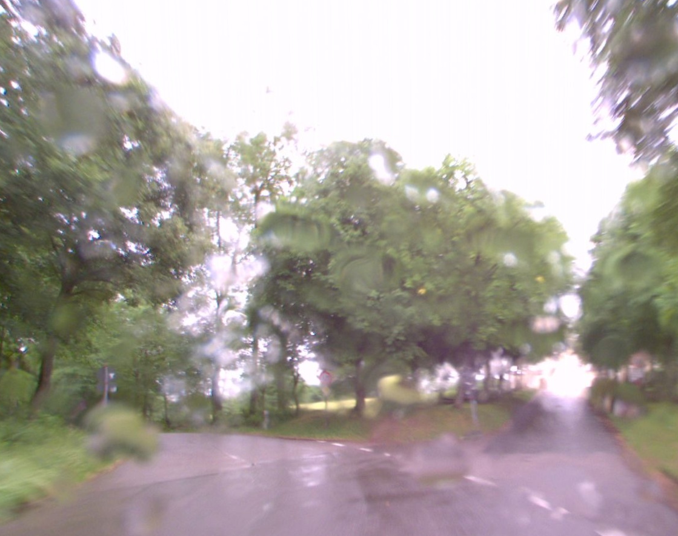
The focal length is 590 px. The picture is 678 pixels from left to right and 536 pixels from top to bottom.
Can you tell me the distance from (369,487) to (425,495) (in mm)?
1521

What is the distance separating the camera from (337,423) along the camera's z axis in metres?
27.2

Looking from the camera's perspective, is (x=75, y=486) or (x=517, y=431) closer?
(x=75, y=486)

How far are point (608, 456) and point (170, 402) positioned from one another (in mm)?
45006

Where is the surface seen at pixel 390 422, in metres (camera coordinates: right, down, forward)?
(2.34, 6.84, 26.24)

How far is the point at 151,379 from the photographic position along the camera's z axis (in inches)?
2221

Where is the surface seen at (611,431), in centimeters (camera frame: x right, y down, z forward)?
(1176, 671, 2305)

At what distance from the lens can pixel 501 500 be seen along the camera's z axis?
27.9 ft

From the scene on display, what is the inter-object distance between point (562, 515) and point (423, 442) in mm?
15517

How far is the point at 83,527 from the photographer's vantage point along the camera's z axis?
27.2 ft

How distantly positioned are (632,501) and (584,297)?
33944 millimetres

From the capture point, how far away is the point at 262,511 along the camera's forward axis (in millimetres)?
8819

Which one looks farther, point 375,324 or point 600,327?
point 600,327

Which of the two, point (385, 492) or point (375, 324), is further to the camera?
point (375, 324)

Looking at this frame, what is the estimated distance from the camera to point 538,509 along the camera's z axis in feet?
25.1

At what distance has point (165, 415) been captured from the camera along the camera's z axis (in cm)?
5334

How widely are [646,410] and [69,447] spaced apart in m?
23.6

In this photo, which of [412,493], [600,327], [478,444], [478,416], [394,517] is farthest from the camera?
[600,327]

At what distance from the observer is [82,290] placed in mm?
27634

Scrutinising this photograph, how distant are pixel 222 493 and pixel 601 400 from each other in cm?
3859

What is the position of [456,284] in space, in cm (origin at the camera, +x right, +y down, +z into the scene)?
(615, 74, 3040)

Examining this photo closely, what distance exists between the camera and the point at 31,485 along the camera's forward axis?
38.5 ft

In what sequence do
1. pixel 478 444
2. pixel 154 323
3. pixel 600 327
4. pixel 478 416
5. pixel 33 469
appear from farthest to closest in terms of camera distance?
1. pixel 154 323
2. pixel 600 327
3. pixel 478 416
4. pixel 478 444
5. pixel 33 469
